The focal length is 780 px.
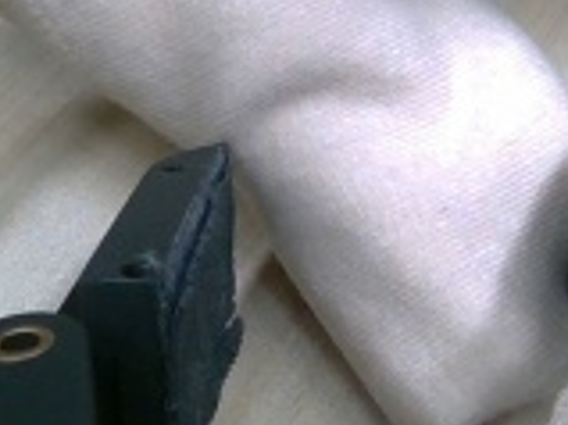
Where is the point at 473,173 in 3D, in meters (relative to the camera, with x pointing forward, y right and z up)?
(0.090, 0.022, 0.005)

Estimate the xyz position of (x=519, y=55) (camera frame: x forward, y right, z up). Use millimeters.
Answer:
(97, 30, 20)

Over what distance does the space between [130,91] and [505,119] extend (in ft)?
0.151

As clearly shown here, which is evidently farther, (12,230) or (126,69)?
(12,230)

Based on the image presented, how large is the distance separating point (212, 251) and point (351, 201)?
18mm

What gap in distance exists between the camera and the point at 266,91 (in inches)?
3.56

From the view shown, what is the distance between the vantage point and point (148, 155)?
0.129 m

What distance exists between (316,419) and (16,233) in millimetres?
54

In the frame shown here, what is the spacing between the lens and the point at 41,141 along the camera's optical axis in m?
0.129

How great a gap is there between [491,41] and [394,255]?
0.101ft

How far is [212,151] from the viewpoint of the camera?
0.090m

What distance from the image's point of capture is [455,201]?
3.51 inches

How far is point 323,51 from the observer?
0.089 m

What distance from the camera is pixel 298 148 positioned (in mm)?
91

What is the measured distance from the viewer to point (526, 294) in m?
0.089

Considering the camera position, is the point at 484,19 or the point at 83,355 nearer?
the point at 83,355

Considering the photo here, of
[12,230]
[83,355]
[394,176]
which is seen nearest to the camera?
[83,355]
